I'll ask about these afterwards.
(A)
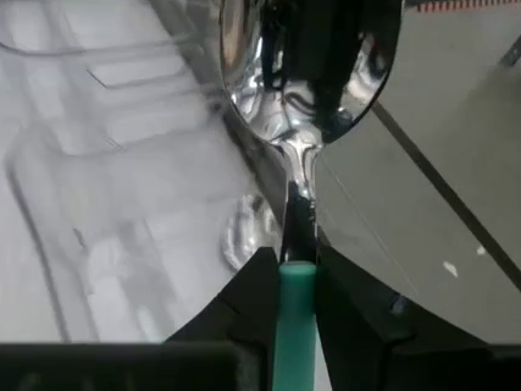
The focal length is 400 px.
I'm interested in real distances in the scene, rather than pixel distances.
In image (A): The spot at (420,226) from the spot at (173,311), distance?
~1.356 meters
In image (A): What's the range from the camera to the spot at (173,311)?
~0.257 meters
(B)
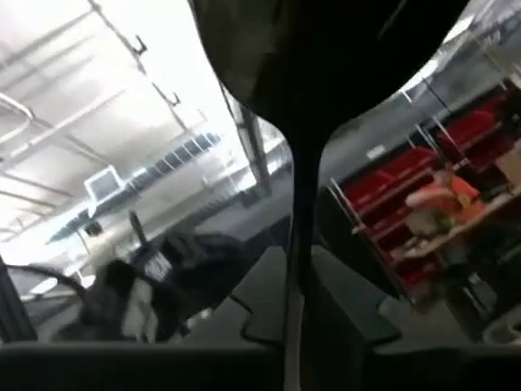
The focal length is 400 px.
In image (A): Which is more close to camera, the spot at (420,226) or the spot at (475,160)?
the spot at (420,226)
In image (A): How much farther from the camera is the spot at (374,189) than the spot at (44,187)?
~1.224 meters
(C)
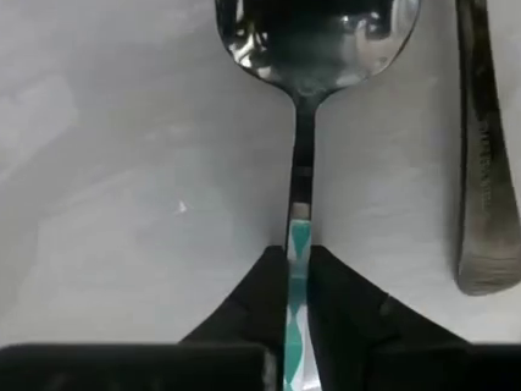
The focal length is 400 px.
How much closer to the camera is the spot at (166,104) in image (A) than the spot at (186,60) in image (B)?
3.141 meters
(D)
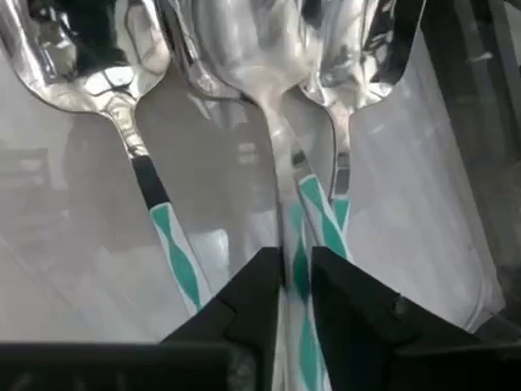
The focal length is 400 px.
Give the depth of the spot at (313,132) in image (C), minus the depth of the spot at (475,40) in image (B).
-4.286 meters
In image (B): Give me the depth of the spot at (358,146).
~4.340 meters
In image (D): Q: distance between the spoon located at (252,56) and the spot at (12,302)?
~0.103 meters
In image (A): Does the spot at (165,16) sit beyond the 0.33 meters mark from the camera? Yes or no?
yes
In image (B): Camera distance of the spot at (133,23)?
~2.946 meters
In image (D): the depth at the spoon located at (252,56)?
~0.105 meters
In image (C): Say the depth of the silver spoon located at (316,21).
~0.070 meters
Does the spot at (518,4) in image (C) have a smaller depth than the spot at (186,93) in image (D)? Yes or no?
yes
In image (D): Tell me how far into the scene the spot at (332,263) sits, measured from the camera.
~0.093 meters
